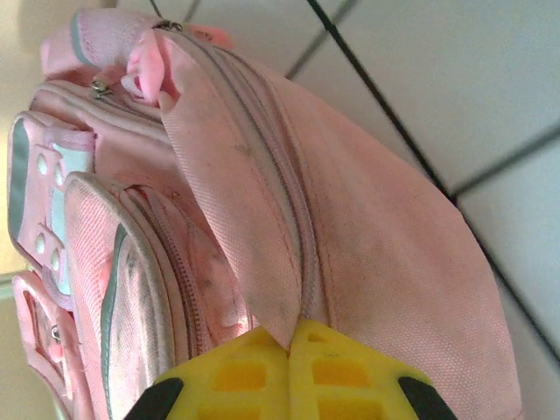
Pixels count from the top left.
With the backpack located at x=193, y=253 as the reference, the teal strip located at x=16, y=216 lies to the left in the picture.
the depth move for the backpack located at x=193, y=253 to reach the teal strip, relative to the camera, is farther
